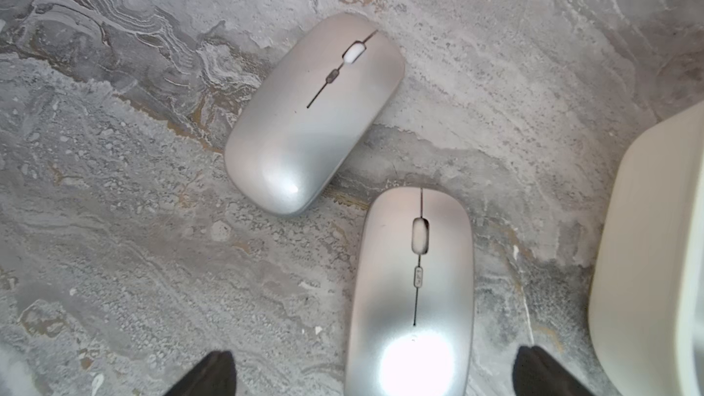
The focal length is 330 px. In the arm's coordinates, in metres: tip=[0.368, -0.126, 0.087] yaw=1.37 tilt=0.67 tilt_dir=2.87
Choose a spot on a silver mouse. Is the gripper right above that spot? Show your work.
Silver mouse: pixel (411, 309)
Going straight down, the gripper lands at: (368, 319)
Error right in the image ≈ 0.020 m
Error up in the image ≈ 0.004 m
Image right, in the arm's axes = (cos(yaw), sin(yaw)) = (cos(1.37), sin(1.37)) = (0.199, 0.980)
Image up, in the arm's axes = (-sin(yaw), cos(yaw)) = (-0.980, 0.199)
Move = error right × image right + error up × image up = 0.020 × (0.199, 0.980) + 0.004 × (-0.980, 0.199) = (0.000, 0.020) m
Goal = tip + move = (0.368, -0.126) + (0.000, 0.020) = (0.368, -0.106) m
Distance to move = √(0.000² + 0.020²) = 0.02000 m
Lined up (within 0.02 m)? 0.02000 ≥ 0.02, so no
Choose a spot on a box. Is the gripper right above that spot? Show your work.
Box: pixel (650, 279)
Going straight down, the gripper lands at: (368, 319)
Error right in the image ≈ 0.102 m
Error up in the image ≈ 0.019 m
Image right, in the arm's axes = (cos(yaw), sin(yaw)) = (cos(1.37), sin(1.37)) = (0.199, 0.980)
Image up, in the arm's axes = (-sin(yaw), cos(yaw)) = (-0.980, 0.199)
Move = error right × image right + error up × image up = 0.102 × (0.199, 0.980) + 0.019 × (-0.980, 0.199) = (0.002, 0.104) m
Goal = tip + move = (0.368, -0.126) + (0.002, 0.104) = (0.370, -0.022) m
Distance to move = √(0.002² + 0.104²) = 0.104 m
Lined up (within 0.02 m)? 0.104 ≥ 0.02, so no
